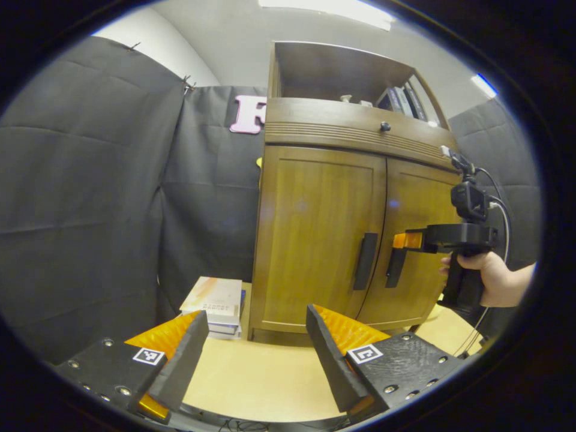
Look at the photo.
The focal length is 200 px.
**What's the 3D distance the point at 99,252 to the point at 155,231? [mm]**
Just about 325 mm.

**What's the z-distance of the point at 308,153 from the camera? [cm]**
I'd estimate 41.9 cm.

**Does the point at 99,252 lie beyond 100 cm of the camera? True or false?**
false

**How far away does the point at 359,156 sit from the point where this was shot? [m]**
Around 0.416 m.

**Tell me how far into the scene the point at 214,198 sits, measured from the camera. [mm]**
It's roughly 932 mm from the lens.

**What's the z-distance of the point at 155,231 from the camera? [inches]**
Estimated at 29.7 in.

